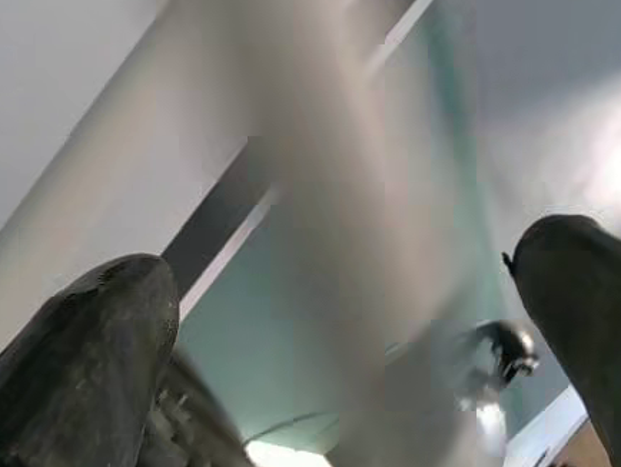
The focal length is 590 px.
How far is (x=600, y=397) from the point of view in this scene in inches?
3.11

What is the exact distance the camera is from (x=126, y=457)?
0.077m

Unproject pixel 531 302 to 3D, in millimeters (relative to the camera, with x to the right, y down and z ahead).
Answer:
(37, 12, 98)

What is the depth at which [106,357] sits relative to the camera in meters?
0.072

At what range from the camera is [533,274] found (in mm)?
98

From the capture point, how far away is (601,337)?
8.1 centimetres

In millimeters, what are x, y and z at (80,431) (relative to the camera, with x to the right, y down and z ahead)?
(-26, 22, 65)

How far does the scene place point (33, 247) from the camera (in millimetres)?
249

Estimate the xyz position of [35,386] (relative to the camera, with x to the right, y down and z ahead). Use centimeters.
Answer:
(-3.0, 1.7, 6.4)

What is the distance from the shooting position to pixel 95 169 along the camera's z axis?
0.812 feet

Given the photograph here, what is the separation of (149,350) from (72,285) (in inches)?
0.58

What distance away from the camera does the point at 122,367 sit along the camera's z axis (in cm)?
7.6

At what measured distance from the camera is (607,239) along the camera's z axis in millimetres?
86

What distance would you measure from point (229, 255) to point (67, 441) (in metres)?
0.699
